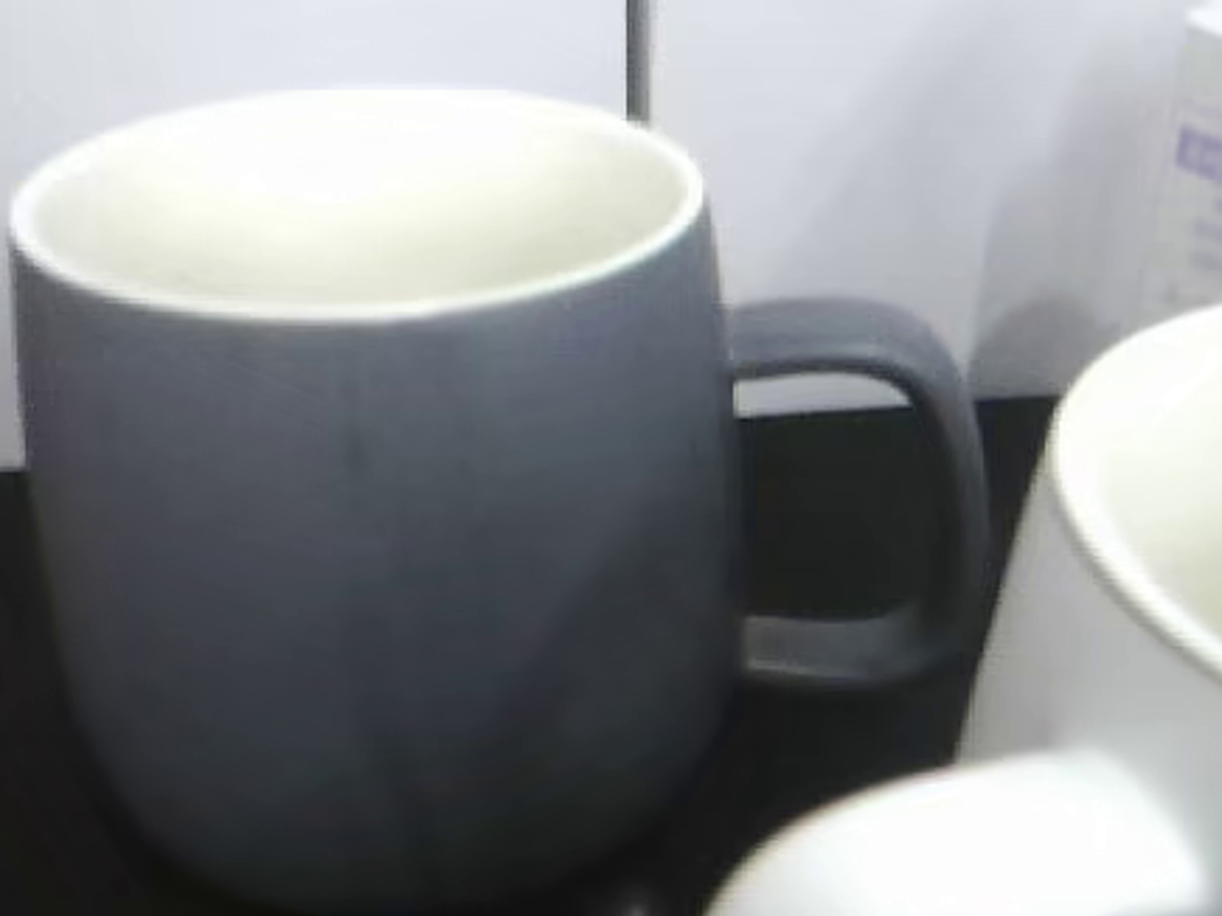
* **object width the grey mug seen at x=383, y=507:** 11.3 centimeters.
